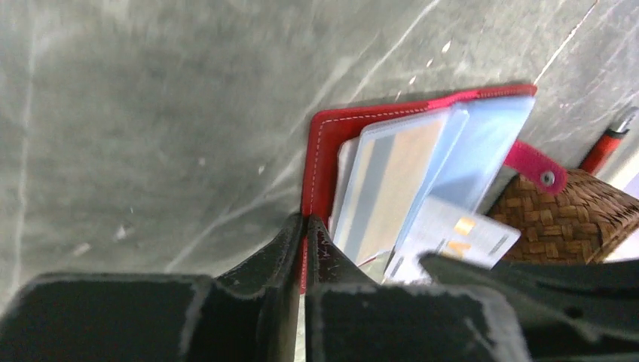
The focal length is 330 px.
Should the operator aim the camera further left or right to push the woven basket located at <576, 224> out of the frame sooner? left
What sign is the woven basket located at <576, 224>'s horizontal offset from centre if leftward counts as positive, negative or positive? negative
